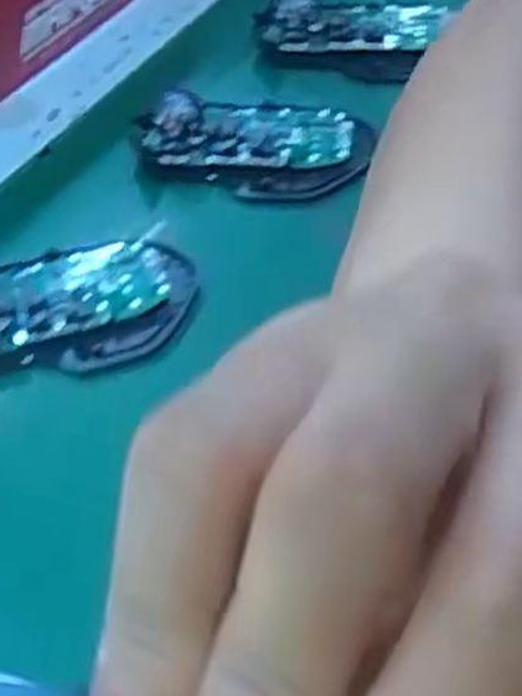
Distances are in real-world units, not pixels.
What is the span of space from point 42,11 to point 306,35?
146mm

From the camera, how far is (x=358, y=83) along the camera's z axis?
492mm

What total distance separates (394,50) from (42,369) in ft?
0.877

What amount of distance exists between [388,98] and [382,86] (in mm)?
15

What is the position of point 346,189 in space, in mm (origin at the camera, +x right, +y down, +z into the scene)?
(38, -73, 433)

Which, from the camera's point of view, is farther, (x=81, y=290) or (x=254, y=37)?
(x=254, y=37)

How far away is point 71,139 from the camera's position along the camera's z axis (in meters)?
0.467

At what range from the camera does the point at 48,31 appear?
51.3 centimetres

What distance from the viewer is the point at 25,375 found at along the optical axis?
360mm

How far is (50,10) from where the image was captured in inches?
20.04

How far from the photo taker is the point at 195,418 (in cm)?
10.8

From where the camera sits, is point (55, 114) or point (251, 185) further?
point (55, 114)

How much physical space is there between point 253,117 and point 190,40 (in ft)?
0.342

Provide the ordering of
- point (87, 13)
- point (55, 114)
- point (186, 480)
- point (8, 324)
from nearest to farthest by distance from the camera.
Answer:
point (186, 480), point (8, 324), point (55, 114), point (87, 13)

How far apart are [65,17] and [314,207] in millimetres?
207

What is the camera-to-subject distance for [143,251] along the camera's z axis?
15.60 inches

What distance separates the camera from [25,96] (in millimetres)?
507

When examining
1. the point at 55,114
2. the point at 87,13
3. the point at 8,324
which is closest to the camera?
the point at 8,324

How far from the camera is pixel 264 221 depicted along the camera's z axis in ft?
1.404

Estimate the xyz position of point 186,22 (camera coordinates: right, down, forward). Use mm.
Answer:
(-45, -192, 548)

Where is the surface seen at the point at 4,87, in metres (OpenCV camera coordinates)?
(-0.144, -0.146, 0.504)

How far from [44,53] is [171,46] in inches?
2.90

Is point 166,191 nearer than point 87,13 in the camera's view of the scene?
Yes
